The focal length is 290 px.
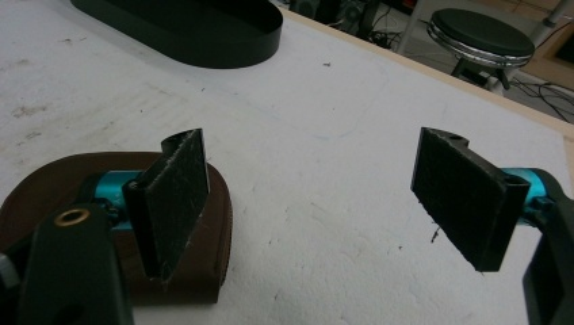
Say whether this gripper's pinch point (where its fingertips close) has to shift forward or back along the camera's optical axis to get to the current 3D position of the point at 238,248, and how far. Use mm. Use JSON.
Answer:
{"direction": "forward", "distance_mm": 63}

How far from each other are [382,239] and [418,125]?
14.4 centimetres

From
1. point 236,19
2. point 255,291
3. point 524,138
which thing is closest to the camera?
point 255,291

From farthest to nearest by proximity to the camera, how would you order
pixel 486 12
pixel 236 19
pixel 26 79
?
pixel 486 12 > pixel 236 19 > pixel 26 79

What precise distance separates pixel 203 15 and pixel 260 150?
10.03 inches

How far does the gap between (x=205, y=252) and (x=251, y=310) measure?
0.133 feet

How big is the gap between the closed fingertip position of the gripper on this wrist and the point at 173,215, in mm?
51

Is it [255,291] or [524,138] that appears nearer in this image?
[255,291]

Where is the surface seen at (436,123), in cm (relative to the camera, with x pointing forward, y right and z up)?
(29.3, 15.1, 4.0)

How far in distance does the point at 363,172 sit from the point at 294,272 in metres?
0.101

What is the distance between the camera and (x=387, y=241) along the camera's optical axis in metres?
0.192

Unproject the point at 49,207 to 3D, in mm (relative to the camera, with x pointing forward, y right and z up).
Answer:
(146, -119, -22)

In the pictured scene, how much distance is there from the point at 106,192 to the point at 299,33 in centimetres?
36.9

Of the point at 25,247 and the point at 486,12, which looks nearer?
the point at 25,247

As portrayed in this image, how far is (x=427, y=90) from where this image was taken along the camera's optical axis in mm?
336

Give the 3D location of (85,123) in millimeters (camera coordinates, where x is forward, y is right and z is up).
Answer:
(225, -154, 30)

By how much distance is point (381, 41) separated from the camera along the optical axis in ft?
5.876

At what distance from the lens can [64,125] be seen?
221 mm

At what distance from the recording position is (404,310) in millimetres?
164

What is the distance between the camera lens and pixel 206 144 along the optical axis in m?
0.229

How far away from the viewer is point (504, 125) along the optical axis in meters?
0.310

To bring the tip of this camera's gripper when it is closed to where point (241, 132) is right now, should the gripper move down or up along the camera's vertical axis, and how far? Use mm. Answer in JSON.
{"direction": "up", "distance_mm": 34}

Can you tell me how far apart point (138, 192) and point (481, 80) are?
2.063 metres

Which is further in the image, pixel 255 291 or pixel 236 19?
pixel 236 19

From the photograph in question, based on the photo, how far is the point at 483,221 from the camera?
0.079 m

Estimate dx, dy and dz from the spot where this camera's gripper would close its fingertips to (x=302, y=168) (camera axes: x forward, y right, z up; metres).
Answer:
(0.113, 0.004, 0.004)

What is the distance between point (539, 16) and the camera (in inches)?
51.34
